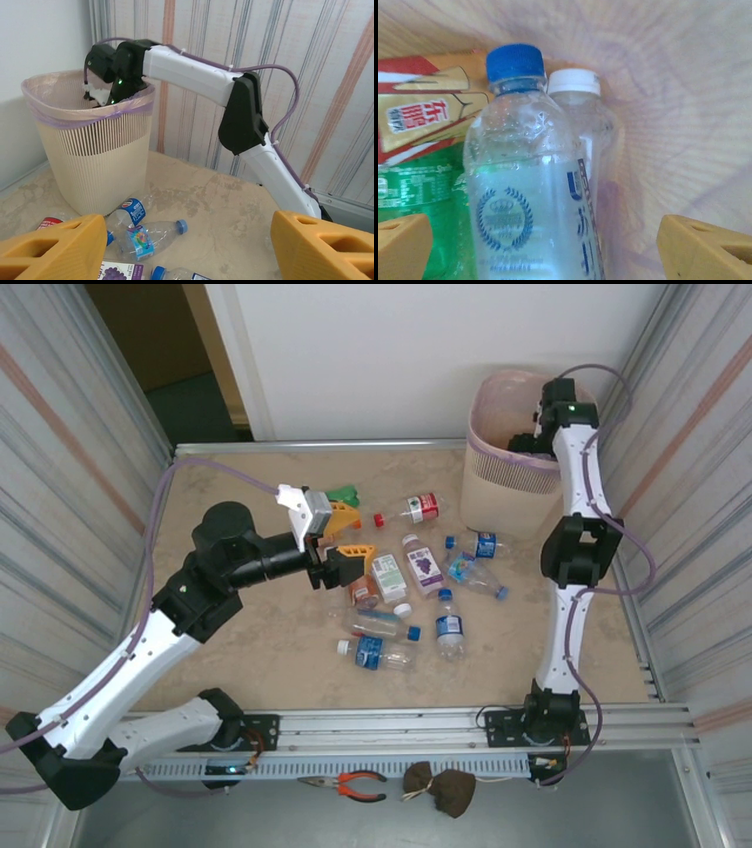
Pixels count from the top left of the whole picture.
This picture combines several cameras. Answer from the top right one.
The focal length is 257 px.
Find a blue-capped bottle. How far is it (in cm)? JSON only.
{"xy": [524, 194], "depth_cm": 11.2}
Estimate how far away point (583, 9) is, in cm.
10.6
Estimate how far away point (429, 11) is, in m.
0.13
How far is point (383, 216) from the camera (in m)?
0.17
